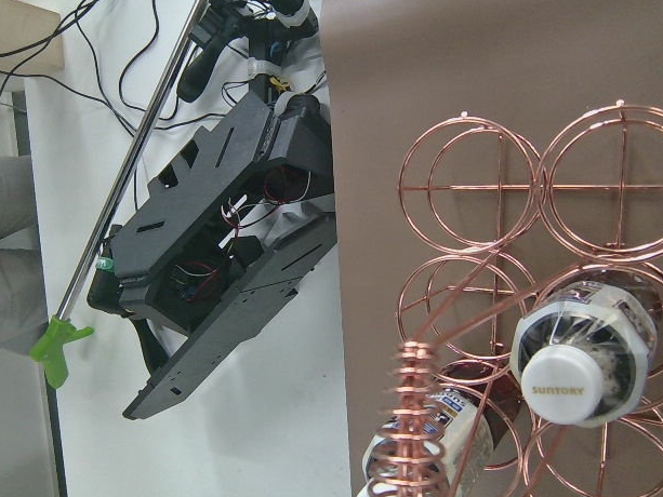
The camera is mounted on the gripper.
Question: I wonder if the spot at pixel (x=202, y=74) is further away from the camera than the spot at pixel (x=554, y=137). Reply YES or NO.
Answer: YES

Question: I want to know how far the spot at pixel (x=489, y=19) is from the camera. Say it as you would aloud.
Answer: four hundred seven millimetres

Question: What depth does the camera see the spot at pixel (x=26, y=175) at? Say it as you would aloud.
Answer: one thousand one hundred twenty-nine millimetres

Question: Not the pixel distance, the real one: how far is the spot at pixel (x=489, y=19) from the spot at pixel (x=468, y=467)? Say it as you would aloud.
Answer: three hundred thirty-seven millimetres

